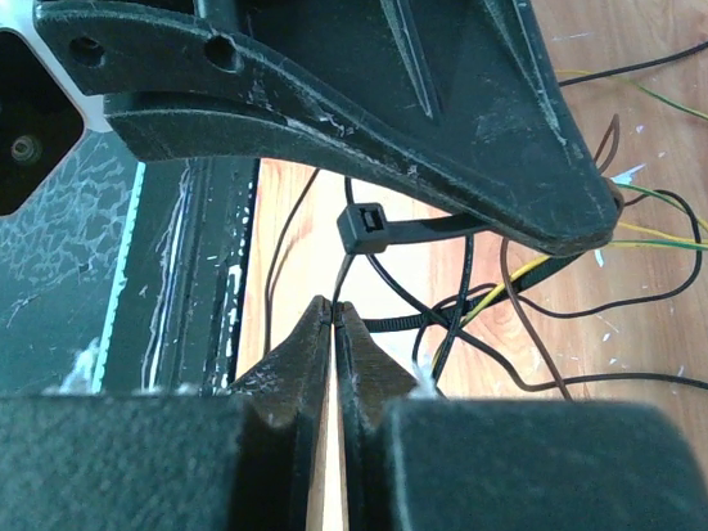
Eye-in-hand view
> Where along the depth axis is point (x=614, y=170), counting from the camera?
I'd estimate 25.3 cm.
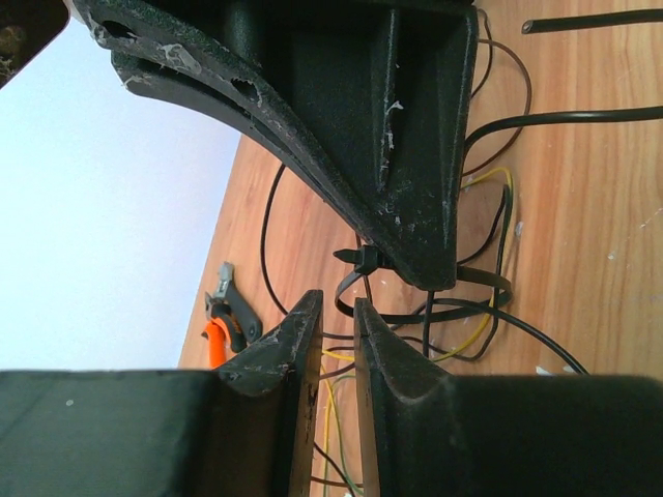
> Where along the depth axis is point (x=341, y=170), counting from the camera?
I'd estimate 11.3 cm.
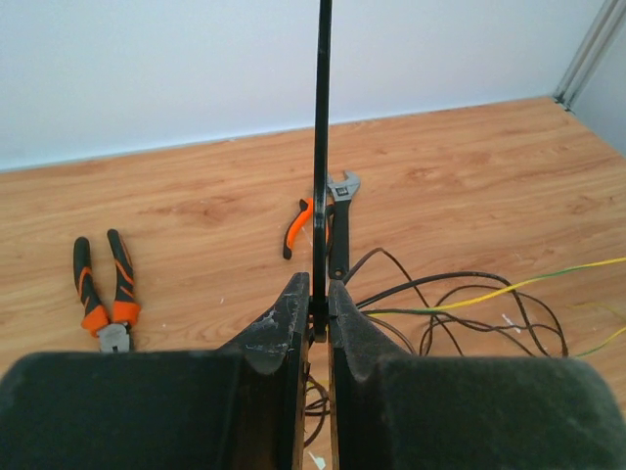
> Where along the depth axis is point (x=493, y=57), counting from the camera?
I'd estimate 67.3 cm.
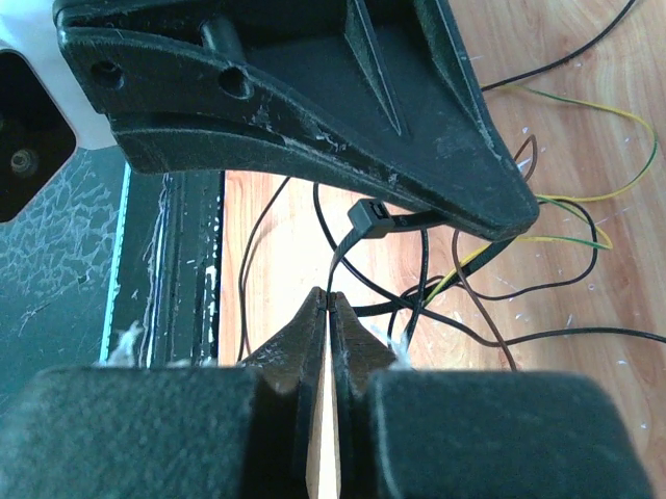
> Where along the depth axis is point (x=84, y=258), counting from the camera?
I'd estimate 41.5 cm.
